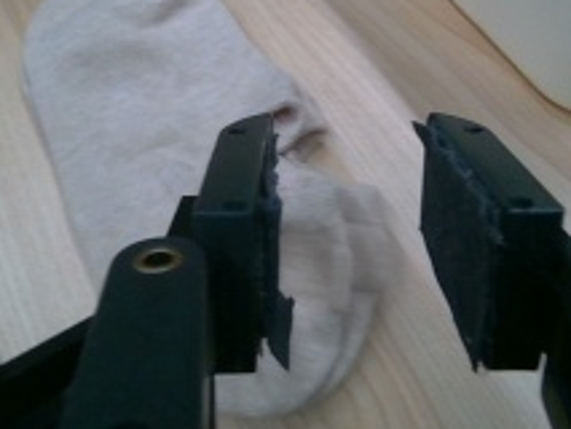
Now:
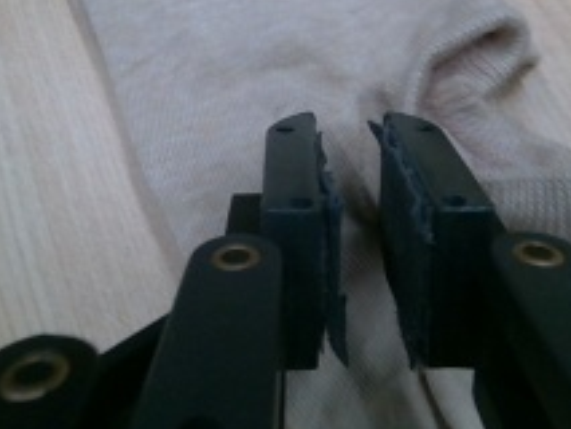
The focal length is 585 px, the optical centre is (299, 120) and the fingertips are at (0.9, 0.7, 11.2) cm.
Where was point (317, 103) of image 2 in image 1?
[182, 165]
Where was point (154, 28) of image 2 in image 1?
[83, 128]
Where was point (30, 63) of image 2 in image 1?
[12, 168]
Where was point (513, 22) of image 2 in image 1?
[292, 104]
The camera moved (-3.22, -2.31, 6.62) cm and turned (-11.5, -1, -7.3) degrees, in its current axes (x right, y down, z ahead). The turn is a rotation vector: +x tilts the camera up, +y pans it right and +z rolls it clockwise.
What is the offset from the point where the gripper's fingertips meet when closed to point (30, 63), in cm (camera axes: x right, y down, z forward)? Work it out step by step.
In image 1: (12, 168)
Lens distortion: small
With the camera's turn undone = (12, 168) rotated by (11.5, 1, 7.3) degrees = (26, 14)
Shift in y = 14 - 63 = -49 px
Pixels from centre = 14 - 120 = -106 px
Depth = (focal length · move down - pixels from centre · move ahead) / shift = (585 · (-2.31) - (-106) · 6.62) / (-49) = (-1351.35 - (-701.72)) / (-49) = -649.63 / (-49) = 13.3 cm
Right of the camera = (x - centre x) · depth / focal length = (30 - 299) · 13.3 / 585 = -6.1 cm
Down from the camera = (y - centre y) · depth / focal length = (63 - 120) · 13.3 / 585 = -1.3 cm
From the fingertips = (right, down, depth) - fingertips = (-6.1, -1.3, 13.3) - (0.9, 0.7, 11.2) = (-7.0, -2.0, 2.1) cm
Is that point where the fingertips would close? no
